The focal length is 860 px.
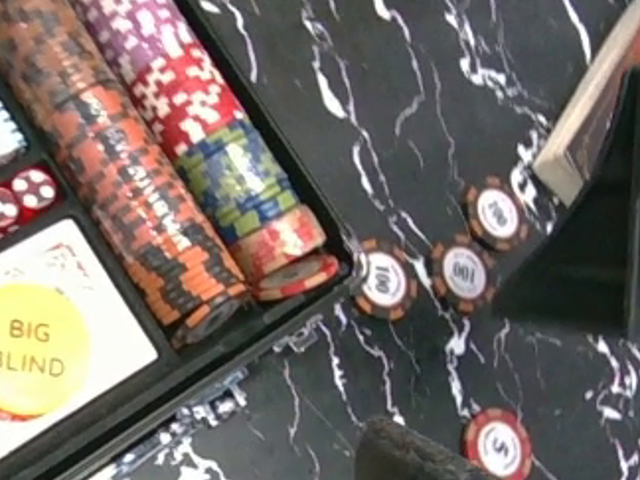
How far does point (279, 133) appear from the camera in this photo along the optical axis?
0.38 metres

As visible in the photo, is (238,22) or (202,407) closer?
(202,407)

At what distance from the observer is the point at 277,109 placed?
43.5cm

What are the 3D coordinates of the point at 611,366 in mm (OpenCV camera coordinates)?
(153, 70, 500)

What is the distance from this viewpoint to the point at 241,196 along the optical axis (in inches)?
13.77

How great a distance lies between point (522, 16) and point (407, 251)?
0.18 metres

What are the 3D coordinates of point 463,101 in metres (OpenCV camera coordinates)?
(0.074, -0.074, 0.504)

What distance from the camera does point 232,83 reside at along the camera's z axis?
38.5cm

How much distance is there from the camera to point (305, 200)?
0.39 metres

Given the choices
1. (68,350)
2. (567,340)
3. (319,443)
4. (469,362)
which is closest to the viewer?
(68,350)

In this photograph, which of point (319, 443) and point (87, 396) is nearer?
point (87, 396)

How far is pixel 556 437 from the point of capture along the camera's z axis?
0.46 m

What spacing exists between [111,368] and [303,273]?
0.09 metres

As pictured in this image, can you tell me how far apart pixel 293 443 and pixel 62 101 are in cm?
17.8

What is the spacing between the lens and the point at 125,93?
34.0 cm

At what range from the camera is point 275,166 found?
14.23 inches

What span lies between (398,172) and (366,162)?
0.062 ft

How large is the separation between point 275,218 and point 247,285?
0.03 metres

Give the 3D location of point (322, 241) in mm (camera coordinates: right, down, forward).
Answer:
(0, 1, 362)

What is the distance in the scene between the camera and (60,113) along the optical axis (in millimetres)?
323

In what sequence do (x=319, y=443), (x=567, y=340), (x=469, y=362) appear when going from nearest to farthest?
(x=319, y=443) → (x=469, y=362) → (x=567, y=340)

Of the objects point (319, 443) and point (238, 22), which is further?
point (238, 22)

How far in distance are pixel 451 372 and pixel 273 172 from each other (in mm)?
149
